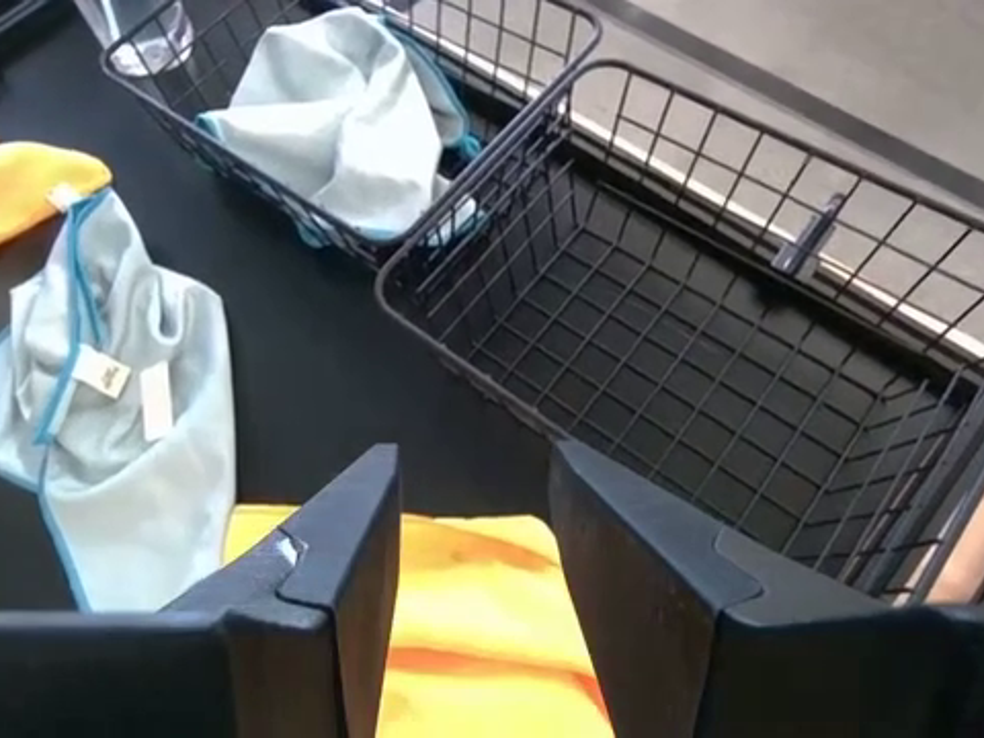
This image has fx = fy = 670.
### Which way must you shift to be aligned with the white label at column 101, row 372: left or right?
left

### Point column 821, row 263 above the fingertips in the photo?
Yes

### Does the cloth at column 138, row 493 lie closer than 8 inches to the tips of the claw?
No

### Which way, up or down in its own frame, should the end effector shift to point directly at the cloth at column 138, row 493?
down

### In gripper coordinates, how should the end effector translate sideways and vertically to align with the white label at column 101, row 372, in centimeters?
left: 23.1, then down: 10.6

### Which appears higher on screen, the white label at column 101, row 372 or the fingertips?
The white label at column 101, row 372

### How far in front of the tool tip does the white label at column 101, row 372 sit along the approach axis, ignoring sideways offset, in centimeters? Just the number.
32.2

